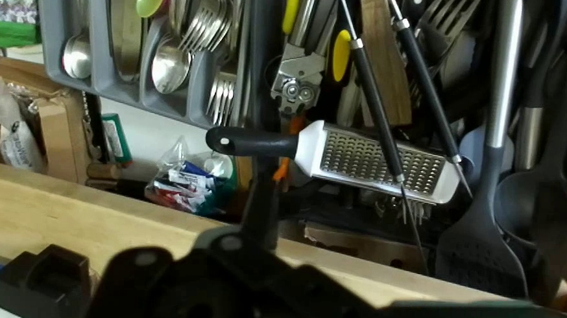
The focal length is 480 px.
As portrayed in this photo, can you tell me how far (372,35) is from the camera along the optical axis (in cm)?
44.1

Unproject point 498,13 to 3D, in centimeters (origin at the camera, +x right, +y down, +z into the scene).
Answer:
(18.2, -12.3, 39.0)

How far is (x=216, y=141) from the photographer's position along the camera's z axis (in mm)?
468

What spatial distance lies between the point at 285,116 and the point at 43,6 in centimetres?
31.3

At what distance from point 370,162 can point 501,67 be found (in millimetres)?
156

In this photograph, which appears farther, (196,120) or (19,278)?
(196,120)

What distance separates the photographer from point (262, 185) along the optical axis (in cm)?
15.1

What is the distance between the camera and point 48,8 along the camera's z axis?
57.2cm

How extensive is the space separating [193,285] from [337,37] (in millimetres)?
370

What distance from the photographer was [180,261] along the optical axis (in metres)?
0.116

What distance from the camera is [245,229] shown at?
0.414ft

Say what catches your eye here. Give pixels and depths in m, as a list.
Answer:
- grater [359, 161]: 0.491 m

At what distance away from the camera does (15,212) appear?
513mm

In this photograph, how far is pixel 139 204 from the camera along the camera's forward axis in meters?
0.481

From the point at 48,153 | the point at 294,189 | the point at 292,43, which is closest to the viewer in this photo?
the point at 292,43

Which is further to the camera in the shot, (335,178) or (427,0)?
(335,178)

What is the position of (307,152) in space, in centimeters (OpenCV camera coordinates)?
(2.5, -0.7, 49.9)

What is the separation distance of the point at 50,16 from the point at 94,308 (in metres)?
0.573
